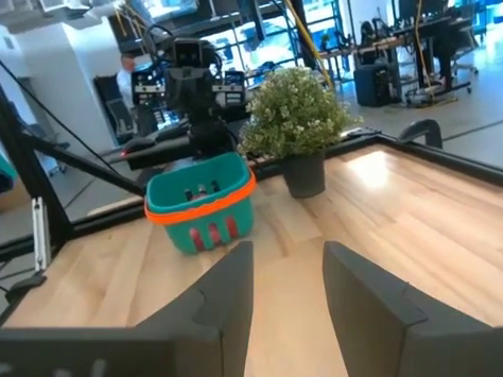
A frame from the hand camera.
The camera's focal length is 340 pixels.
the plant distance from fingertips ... 17.3 inches
